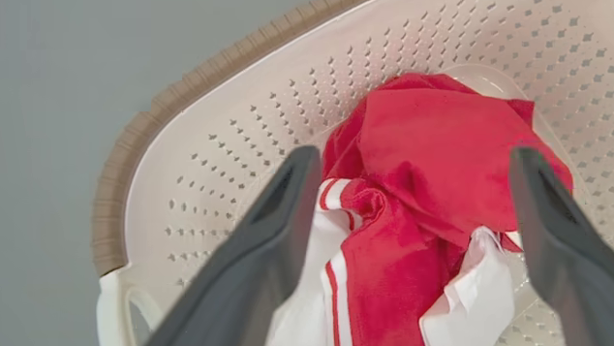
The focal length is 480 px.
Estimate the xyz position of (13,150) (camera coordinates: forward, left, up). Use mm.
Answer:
(335, 184, 15)

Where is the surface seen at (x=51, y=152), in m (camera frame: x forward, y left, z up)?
(0.335, 0.161, 0.014)

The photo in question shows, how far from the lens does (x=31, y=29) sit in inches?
13.87

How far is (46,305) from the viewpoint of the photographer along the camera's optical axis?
31.7cm

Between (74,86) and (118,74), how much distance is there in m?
0.029

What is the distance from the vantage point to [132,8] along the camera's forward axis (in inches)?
14.18

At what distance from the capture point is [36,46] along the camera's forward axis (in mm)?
350

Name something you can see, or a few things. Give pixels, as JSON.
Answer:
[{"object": "red clothing", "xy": [399, 266]}]

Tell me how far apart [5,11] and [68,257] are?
176 mm

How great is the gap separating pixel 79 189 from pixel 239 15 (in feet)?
0.533

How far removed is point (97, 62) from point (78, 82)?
0.018 metres

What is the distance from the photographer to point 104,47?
0.353 metres

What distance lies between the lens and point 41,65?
348 mm

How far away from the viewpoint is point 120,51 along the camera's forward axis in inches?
13.89

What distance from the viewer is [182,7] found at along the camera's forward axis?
0.364 meters
